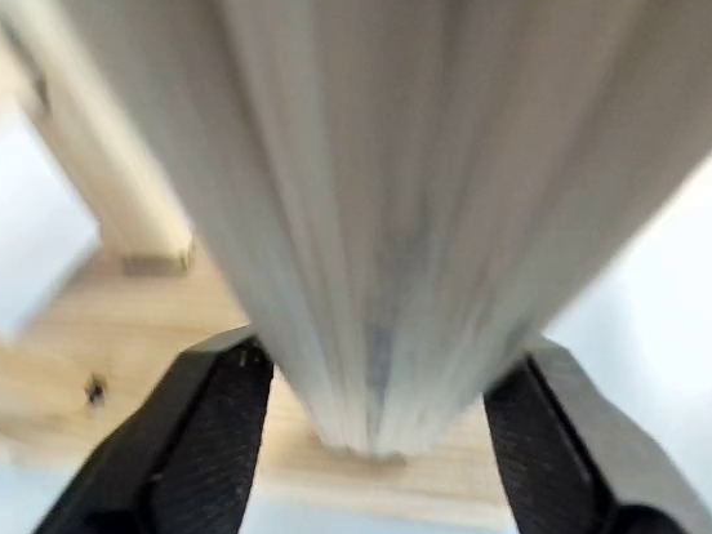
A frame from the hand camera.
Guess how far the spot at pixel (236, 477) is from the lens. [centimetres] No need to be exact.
roughly 7cm
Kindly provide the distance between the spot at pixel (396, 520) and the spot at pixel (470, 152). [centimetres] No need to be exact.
roughly 13cm
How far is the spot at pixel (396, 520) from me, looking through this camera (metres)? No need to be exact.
roughly 0.12m
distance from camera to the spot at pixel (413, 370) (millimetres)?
roughly 68mm
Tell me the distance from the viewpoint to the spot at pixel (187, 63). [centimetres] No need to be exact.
roughly 4cm
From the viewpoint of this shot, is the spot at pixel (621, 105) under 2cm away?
no
